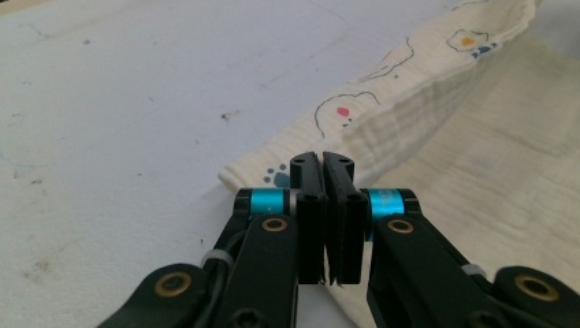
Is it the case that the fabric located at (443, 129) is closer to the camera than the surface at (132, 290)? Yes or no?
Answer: No.
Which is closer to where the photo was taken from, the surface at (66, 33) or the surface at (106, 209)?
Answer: surface at (106, 209)
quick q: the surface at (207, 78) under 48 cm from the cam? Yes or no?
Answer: Yes.
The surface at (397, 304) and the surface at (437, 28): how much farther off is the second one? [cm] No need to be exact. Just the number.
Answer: 16
